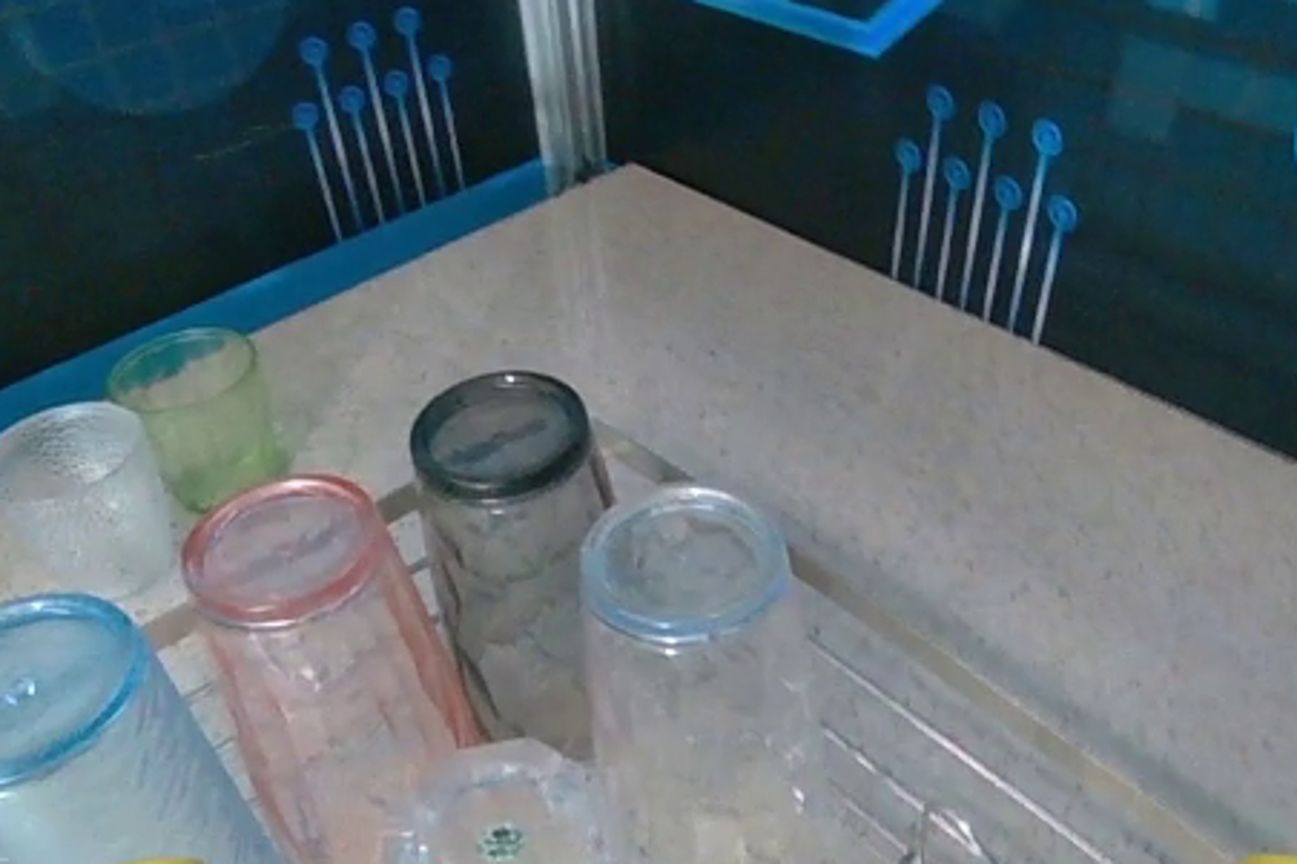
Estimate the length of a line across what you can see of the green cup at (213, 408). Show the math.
Real size ≈ 6.2 cm
Opposite edges: (149, 439), (266, 384)
Size in the image = √((266 - 149)² + (439 - 384)²) = 129 px
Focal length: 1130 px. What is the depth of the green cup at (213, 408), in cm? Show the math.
Depth = focal length × real size / size in the image = 1130 × 6.2 / 129 = 54.3 cm
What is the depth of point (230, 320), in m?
0.768
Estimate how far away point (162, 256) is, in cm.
74.1
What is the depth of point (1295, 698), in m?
0.482
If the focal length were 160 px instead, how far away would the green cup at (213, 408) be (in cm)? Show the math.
Depth = focal length × real size / size in the image = 160 × 6.2 / 129 = 7.7 cm
